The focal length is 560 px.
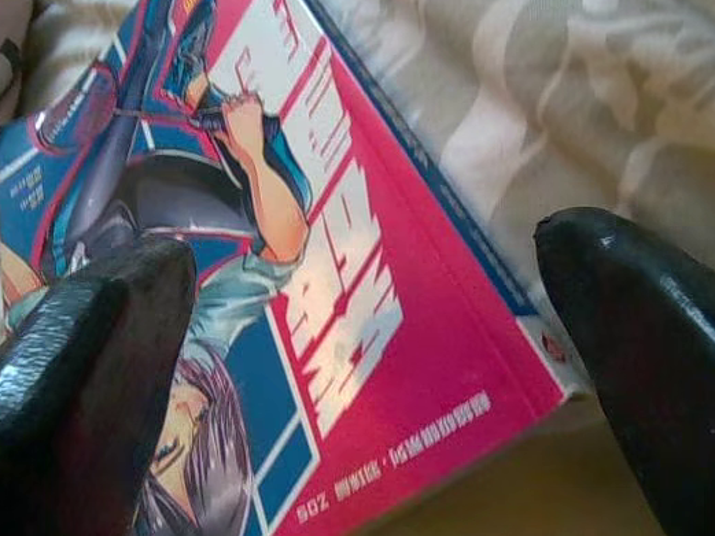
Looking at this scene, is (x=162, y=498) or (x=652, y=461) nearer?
(x=652, y=461)

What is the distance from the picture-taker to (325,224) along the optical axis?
0.453 feet

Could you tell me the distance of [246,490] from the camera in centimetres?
13.5

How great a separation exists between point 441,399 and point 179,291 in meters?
0.05

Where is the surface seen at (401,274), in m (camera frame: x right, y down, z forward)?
(0.010, 0.001, 0.121)

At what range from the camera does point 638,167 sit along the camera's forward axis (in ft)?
0.33

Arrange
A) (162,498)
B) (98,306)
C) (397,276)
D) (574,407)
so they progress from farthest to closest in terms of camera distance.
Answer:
(162,498) > (397,276) > (574,407) > (98,306)

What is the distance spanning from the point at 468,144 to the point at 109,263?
0.254ft

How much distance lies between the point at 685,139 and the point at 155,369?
98 mm

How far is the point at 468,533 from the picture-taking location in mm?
124

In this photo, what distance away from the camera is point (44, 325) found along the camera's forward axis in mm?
64

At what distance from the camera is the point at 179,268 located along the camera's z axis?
0.09m

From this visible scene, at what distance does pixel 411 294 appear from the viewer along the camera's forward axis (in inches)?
4.64

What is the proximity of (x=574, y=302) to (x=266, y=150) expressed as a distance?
0.10m

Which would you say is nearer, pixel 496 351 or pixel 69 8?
pixel 496 351

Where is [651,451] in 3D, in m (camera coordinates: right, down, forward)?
(0.039, 0.025, 0.073)

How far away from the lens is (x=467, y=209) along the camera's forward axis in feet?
0.39

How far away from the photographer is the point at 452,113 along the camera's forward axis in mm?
124

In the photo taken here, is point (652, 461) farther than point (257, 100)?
No

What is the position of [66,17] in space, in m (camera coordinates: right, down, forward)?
(-0.153, -0.132, 0.286)

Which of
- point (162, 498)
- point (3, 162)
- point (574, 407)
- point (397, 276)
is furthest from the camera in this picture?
point (3, 162)

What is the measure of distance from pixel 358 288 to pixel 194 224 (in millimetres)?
64
